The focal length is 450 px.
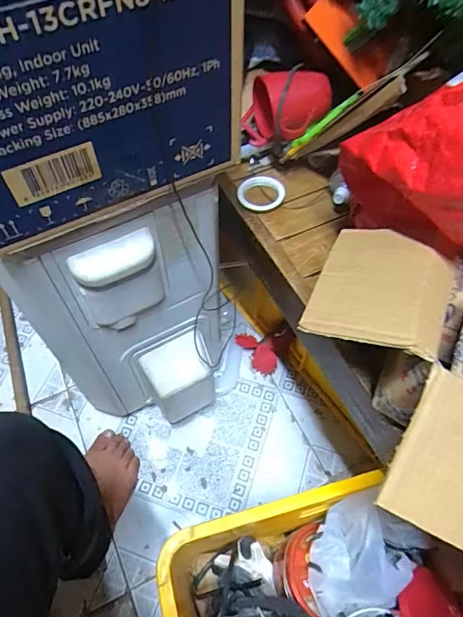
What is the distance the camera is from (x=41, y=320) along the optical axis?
60.1 cm

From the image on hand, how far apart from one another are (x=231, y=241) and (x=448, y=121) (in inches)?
15.57

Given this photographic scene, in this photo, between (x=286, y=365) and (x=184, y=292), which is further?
(x=286, y=365)

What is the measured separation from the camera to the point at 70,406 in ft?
3.09

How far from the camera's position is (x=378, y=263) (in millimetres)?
445

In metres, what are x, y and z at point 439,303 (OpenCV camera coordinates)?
(0.190, -0.005, 0.406)

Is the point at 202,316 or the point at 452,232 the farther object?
the point at 202,316

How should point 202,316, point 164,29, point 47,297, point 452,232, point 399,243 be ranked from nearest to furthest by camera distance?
point 164,29
point 452,232
point 399,243
point 47,297
point 202,316

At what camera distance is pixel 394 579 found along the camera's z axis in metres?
0.55

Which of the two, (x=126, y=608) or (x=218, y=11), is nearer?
(x=218, y=11)

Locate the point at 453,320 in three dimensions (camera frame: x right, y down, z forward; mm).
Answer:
(222, 12, 445)

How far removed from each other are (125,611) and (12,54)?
808mm

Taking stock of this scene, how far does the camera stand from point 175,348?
739 millimetres

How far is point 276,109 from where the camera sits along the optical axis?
25.55 inches

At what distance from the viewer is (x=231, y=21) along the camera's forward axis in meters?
0.37

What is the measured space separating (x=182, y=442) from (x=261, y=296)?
13.16 inches

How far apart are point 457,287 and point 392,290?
0.264 feet

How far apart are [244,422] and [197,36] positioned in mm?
712

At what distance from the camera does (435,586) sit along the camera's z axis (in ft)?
1.98

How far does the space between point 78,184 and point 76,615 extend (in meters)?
0.72

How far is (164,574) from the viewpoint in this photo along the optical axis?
1.789ft

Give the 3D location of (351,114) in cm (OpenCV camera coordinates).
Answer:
(15.7, -25.4, 58.2)

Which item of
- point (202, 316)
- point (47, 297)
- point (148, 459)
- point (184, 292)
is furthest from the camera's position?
point (148, 459)
